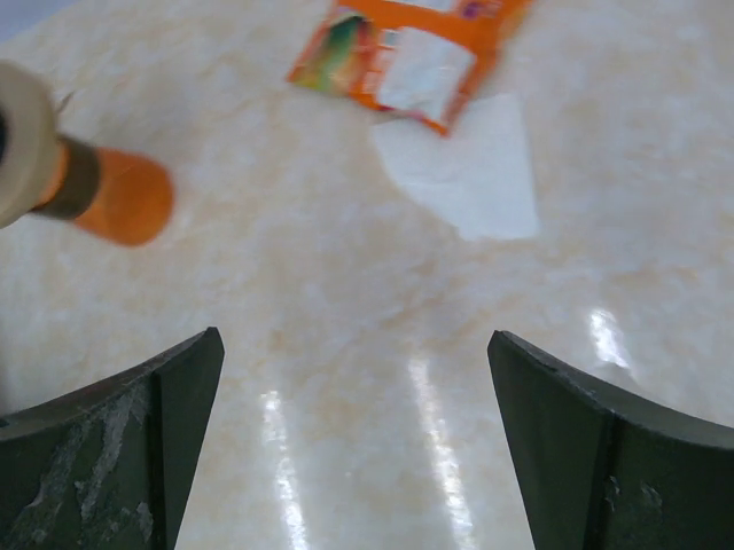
Straight-line distance, the flat white paper seen at column 470, row 172 to the point at column 682, row 31: 17.3 cm.
Straight-line distance, the point at column 345, row 140 to the orange packet seen at column 401, row 52: 8.2 cm.
Straight-line distance, the point at column 697, row 423 to the point at column 638, row 298: 25.8 cm.
Straight-line distance, the point at column 403, row 399 to the point at column 382, row 414: 2.0 cm.
Seen from the camera, the orange packet seen at column 401, row 52 lies at a depth of 33.7 cm.
The estimated depth of the flat white paper seen at column 470, row 172 from the camera is 34.1 cm.
The estimated depth of the point at column 382, row 414 from the camera is 34.6 cm.
